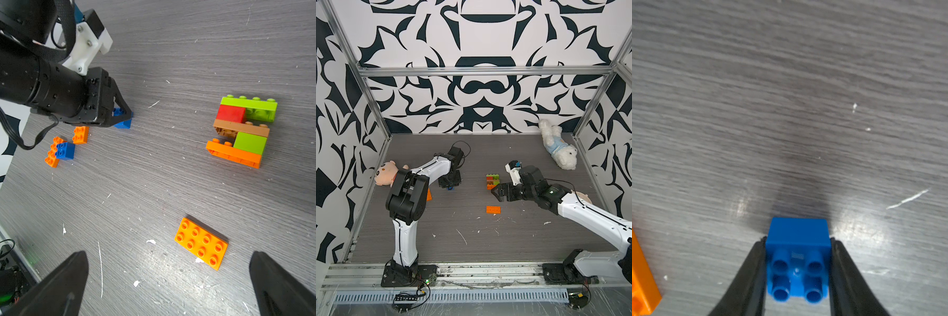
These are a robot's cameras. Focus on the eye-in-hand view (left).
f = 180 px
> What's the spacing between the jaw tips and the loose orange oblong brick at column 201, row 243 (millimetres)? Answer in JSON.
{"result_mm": 145}
